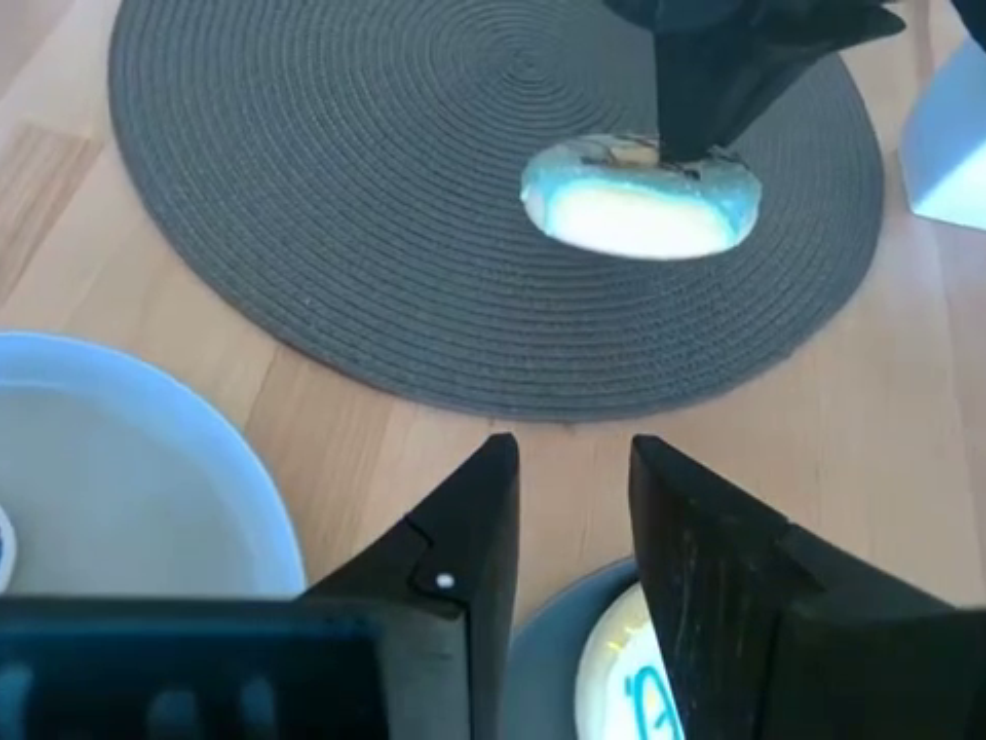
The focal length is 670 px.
Lateral offset, tool tip to the small donut @ (629, 206)? In centimetres, please.
Answer:
right 2.8
How should the TCP move vertically in its camera image, up or down, to point straight at the small donut @ (629, 206)?
Answer:
up
